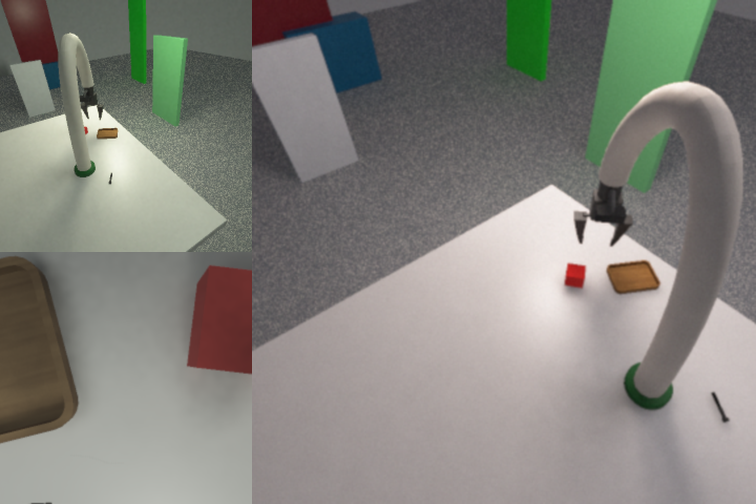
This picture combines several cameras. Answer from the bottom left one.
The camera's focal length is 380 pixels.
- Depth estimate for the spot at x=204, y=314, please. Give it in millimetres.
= 155
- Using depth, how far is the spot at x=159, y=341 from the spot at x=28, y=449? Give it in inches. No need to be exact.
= 3
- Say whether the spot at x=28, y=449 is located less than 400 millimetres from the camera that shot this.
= yep
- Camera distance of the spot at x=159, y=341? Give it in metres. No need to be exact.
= 0.19
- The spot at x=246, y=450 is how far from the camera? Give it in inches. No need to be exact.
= 8
